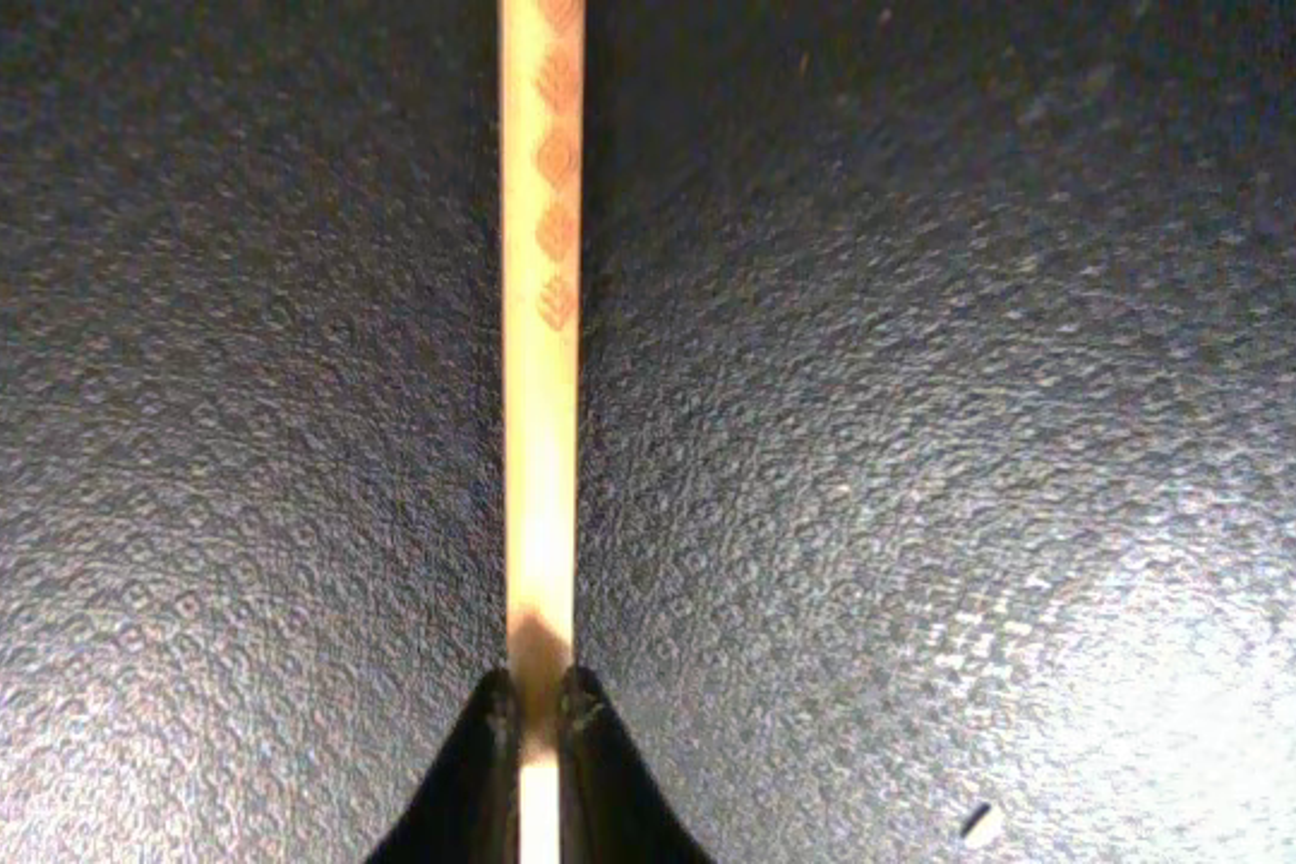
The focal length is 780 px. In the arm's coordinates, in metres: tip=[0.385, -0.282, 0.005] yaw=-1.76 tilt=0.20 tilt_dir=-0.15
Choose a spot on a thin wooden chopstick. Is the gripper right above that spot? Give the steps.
Thin wooden chopstick: at (543, 361)
Where the gripper would land: (538, 699)
Offset right in the picture ~ 0.000 m
Offset up in the picture ~ 0.043 m
Picture right, in the arm's axes = (cos(yaw), sin(yaw)) = (cos(-1.76), sin(-1.76)) = (-0.188, -0.982)
Picture up, in the arm's axes = (-sin(yaw), cos(yaw)) = (0.982, -0.188)
Move = offset right * picture right + offset up * picture up = 0.000 * (-0.188, -0.982) + 0.043 * (0.982, -0.188) = (0.042, -0.008) m
Target = tip + move = (0.385, -0.282) + (0.042, -0.008) = (0.427, -0.290) m
Length of the move = sqrt(0.042**2 + (-0.008)**2) = 0.043 m
Lined up (within 0.02 m)? 0.043 >= 0.02, so no
